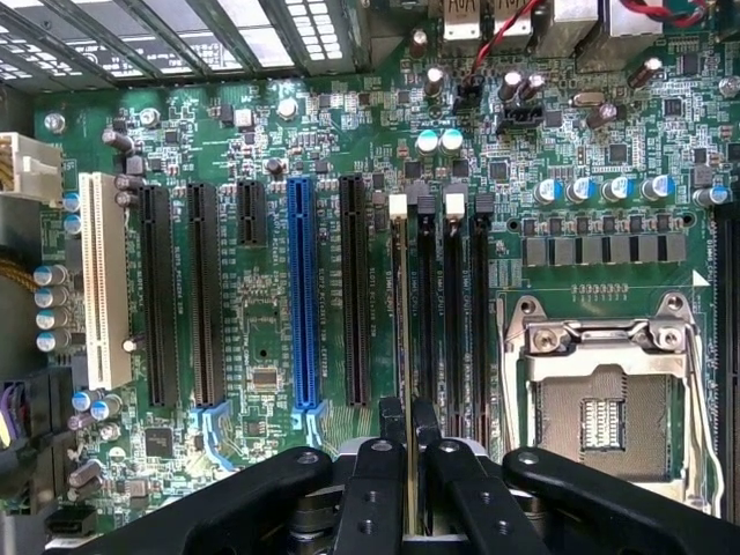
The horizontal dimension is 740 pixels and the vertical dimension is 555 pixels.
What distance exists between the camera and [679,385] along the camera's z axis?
0.175 metres

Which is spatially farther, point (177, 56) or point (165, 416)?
point (165, 416)

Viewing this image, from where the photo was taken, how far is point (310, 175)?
185 mm

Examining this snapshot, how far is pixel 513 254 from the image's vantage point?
18.0cm

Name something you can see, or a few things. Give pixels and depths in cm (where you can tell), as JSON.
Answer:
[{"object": "white latch", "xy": [399, 206], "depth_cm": 16.4}, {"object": "CPU socket", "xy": [601, 405], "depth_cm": 17.7}, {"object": "ram", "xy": [411, 491]}]

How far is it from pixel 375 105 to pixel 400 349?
0.322 feet

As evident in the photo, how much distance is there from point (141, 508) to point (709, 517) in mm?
204

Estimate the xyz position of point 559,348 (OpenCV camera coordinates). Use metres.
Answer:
(0.073, 0.025, 0.175)

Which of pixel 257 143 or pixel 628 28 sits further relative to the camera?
pixel 257 143

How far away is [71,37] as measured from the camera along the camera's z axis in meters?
0.150

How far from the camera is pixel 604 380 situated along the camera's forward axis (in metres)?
0.176

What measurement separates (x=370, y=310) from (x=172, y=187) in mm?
97

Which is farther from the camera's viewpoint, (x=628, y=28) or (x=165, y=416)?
(x=165, y=416)

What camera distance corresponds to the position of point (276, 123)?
0.185m

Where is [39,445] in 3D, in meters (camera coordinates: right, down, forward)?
(-0.124, 0.062, 0.170)

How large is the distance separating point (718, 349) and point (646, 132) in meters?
0.089

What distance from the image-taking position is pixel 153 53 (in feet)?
0.538

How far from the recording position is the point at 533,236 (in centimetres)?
17.8
